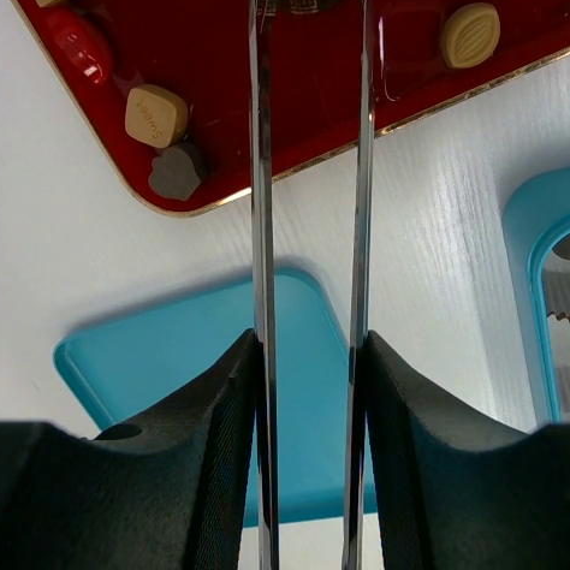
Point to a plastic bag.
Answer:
I don't see the plastic bag anywhere in the frame.
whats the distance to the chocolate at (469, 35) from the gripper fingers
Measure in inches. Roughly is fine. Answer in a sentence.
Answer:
The gap between the jaw tips and the chocolate at (469, 35) is about 5 in.
